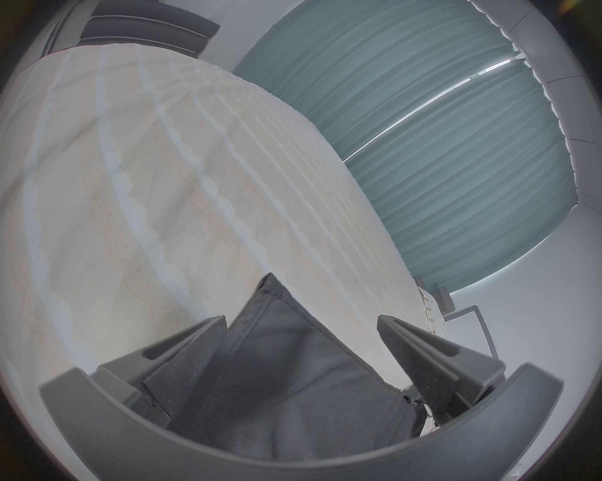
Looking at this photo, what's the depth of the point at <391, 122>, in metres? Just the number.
1.009
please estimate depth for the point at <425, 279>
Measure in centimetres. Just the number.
142.3
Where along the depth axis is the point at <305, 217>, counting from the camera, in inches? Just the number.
10.2
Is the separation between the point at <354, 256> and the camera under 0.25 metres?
nope
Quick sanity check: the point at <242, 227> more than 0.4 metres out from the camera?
nope
